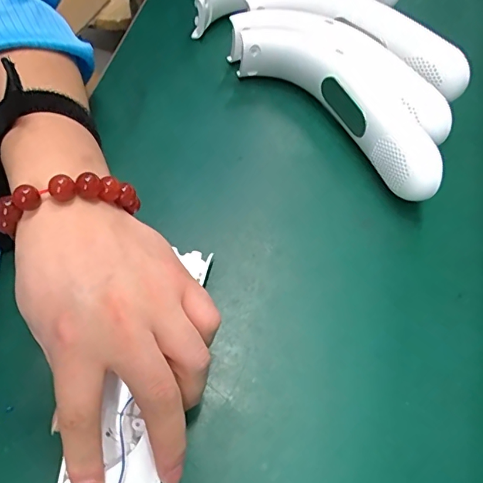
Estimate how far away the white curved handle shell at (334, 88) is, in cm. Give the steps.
Edges: (241, 31), (441, 184)
True size ~ 20.7 cm
Apparent size = sqrt((441 - 241)**2 + (184 - 31)**2) = 252 px
Focal length ~ 440 px
Distance from the camera = focal length * true size / apparent size = 440 * 20.7 / 252 = 36.1 cm
